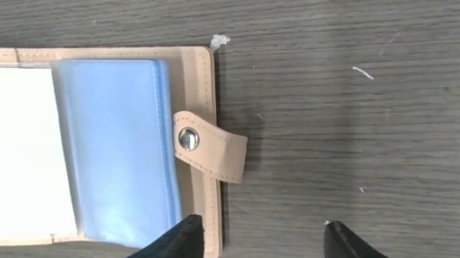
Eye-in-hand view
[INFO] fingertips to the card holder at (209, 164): 3.9 cm.
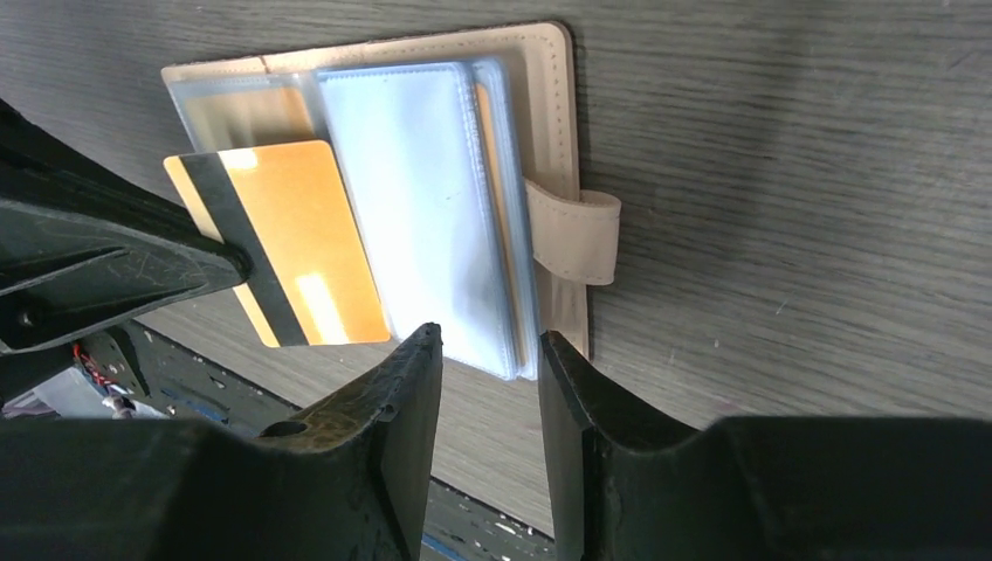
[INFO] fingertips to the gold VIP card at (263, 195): 8.9 cm.
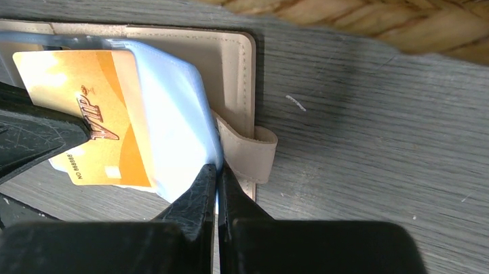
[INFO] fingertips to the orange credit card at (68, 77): 8.5 cm.
